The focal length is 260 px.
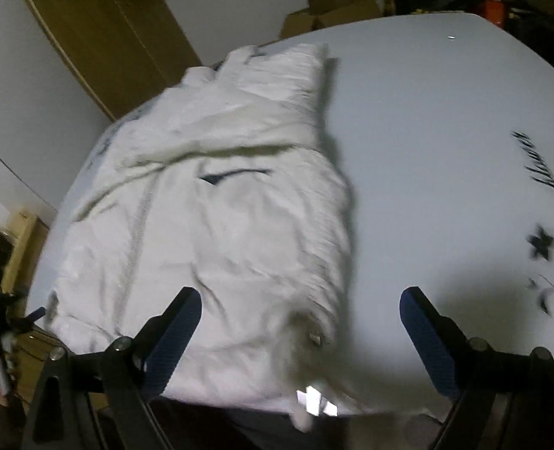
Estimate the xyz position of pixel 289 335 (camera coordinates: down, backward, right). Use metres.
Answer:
(0.074, -0.166, 0.008)

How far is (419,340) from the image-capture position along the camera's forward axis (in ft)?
0.287

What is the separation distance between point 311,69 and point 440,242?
0.973 feet

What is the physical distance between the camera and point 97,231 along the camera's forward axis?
0.334 m

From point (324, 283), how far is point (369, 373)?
79 mm

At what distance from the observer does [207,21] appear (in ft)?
4.502

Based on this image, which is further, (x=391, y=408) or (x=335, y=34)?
(x=335, y=34)

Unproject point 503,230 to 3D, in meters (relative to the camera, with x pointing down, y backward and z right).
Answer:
(0.007, -0.166, 0.197)

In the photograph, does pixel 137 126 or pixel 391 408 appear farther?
pixel 137 126

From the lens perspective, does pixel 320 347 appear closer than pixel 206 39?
Yes

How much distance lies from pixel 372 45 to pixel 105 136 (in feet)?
2.917

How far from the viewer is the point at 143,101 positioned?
1.066m

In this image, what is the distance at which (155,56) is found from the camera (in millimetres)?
1161

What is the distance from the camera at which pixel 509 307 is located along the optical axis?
137mm

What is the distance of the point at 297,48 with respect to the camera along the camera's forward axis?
0.363m

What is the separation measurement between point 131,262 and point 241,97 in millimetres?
258

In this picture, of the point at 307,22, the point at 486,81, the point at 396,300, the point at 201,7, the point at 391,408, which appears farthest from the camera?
the point at 201,7

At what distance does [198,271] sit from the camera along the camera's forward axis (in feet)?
0.755

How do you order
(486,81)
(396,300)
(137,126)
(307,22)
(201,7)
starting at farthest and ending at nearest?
(201,7), (307,22), (137,126), (486,81), (396,300)

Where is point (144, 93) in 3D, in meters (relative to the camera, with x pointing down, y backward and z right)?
(-0.645, -1.077, -0.681)

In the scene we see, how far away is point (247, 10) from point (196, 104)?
1.555 m

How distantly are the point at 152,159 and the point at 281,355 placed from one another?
0.306 meters

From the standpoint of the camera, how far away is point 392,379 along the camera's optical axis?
0.156 meters
